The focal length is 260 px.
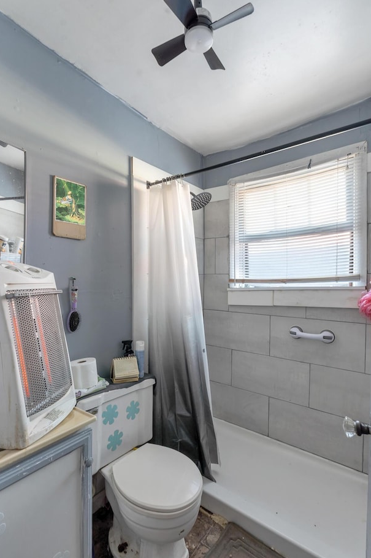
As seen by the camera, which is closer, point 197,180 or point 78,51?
point 78,51

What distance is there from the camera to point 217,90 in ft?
5.54

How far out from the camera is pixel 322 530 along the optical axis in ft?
4.35

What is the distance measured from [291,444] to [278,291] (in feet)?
3.79

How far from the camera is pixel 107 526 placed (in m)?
1.39

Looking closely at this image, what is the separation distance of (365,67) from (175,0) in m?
1.19

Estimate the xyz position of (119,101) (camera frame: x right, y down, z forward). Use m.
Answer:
(-0.44, -1.17, 1.75)

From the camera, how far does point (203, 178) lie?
2.50m

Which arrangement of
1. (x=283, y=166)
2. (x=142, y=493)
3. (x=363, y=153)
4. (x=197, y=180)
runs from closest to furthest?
(x=142, y=493)
(x=363, y=153)
(x=283, y=166)
(x=197, y=180)

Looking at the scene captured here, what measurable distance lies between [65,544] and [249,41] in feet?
7.56

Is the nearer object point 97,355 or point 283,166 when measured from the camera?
point 97,355

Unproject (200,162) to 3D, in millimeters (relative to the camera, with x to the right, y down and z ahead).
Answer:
(146, -1111, 2532)

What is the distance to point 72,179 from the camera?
1.48 m

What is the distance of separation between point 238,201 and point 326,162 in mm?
700

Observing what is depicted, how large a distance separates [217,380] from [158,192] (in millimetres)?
1667

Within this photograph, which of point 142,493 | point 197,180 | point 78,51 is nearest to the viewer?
point 142,493

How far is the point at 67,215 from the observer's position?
56.5 inches

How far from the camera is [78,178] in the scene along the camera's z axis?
4.95 feet

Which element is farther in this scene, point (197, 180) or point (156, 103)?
point (197, 180)

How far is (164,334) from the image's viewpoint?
1772 millimetres

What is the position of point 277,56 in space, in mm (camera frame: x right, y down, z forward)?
(495, -1194, 1436)

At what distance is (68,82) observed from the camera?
57.3 inches

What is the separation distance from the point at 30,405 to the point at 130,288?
102 centimetres
